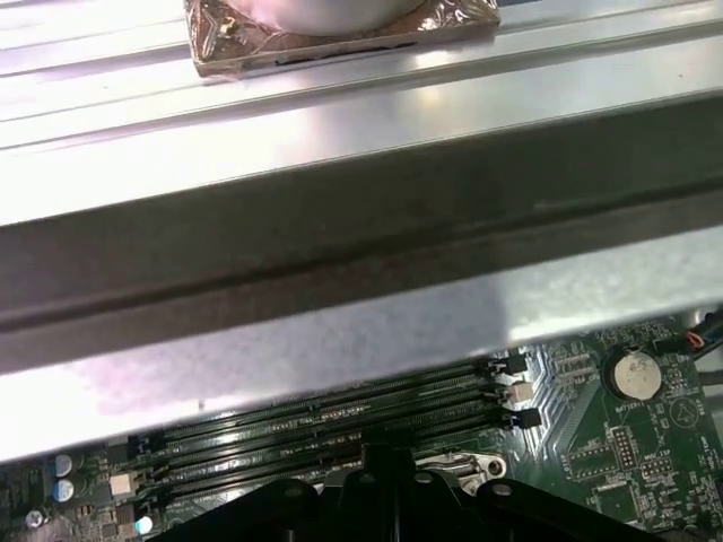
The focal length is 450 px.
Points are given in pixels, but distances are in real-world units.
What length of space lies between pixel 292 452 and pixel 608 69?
0.252 m

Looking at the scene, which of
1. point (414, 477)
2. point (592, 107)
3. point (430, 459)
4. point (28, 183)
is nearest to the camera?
point (414, 477)

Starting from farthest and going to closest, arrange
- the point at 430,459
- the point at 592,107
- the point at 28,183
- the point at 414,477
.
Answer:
the point at 592,107
the point at 28,183
the point at 430,459
the point at 414,477

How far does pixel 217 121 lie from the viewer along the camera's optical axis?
8.99 inches

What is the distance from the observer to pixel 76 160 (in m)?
0.220

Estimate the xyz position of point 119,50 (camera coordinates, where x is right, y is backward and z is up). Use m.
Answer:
(-0.127, -0.232, 0.119)

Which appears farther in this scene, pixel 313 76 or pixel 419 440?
pixel 313 76

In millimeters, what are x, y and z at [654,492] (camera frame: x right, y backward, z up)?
(121, -182, -89)

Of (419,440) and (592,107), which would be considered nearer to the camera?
(419,440)

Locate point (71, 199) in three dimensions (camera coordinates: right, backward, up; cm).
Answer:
(-14.2, -21.7, 3.8)

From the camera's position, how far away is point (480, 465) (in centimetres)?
17.8

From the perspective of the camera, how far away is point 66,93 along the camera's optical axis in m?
0.226

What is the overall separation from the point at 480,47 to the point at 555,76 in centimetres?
4.3

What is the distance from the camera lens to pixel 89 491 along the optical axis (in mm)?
173

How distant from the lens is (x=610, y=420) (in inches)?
7.32

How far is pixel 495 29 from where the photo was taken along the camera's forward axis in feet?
0.788

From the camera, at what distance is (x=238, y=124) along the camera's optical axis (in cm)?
22.9

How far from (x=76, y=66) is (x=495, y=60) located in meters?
0.221

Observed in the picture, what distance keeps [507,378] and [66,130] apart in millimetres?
241

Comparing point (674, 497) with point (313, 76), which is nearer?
point (674, 497)

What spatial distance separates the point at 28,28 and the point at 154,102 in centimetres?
7.9

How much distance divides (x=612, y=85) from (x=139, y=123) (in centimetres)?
25.1

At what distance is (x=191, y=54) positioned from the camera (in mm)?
232
